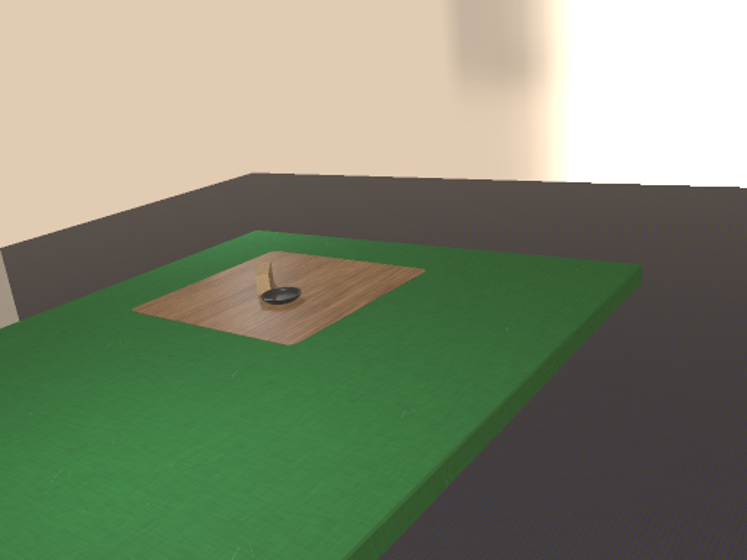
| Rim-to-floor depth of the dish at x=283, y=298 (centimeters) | 0.7 cm |
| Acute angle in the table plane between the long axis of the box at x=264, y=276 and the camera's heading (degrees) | 3 deg |
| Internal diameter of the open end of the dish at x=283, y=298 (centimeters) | 5.3 cm |
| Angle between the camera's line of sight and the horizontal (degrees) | 18 deg |
